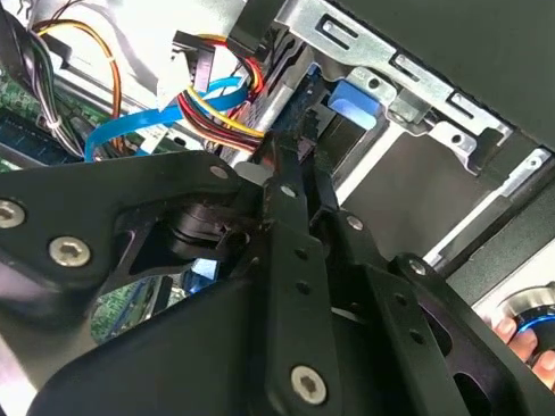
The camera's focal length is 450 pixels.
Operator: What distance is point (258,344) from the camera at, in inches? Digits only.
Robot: 2.7
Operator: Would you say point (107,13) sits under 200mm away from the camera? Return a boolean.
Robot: false
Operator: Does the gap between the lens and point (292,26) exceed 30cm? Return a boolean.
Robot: false
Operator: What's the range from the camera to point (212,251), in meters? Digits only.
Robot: 0.110
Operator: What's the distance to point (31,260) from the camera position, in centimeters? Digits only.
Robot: 6.4
